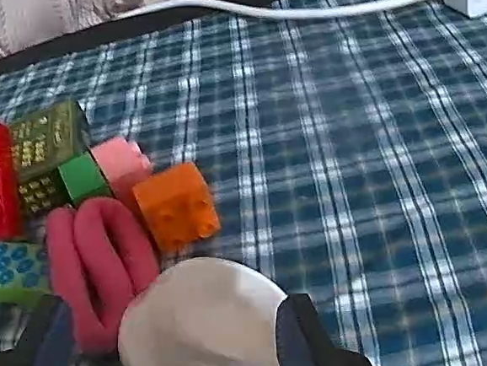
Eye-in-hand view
(1) Any idea how wide the orange brick @ column 173, row 201 is? Use inches. Tell me briefly.
Solution: 1.3 inches
(2) What's the distance to the green brick @ column 13, row 272 from the camera position? Use inches. Tell me briefly.
Solution: It's 9.8 inches away.
(3) So how far is the green brick @ column 13, row 272 from the orange brick @ column 173, row 201? Use inches. Tell me briefly.
Solution: approx 3.5 inches
